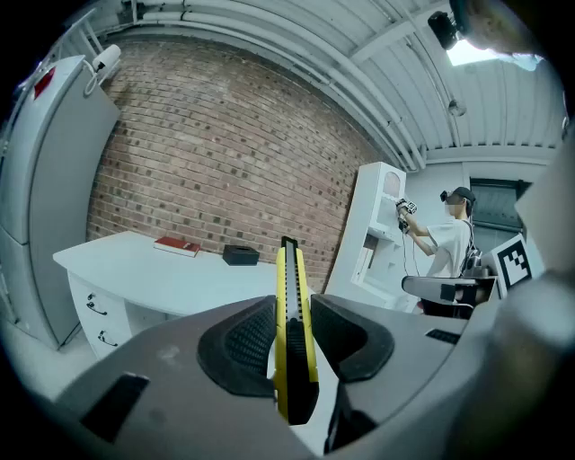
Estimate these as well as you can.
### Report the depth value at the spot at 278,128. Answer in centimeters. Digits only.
91.3

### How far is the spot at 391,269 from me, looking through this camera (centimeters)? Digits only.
144.1

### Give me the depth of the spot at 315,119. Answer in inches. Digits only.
41.0

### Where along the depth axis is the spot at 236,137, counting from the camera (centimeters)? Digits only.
79.6

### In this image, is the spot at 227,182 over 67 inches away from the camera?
no

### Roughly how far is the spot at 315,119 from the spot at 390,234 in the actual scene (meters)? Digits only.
1.376

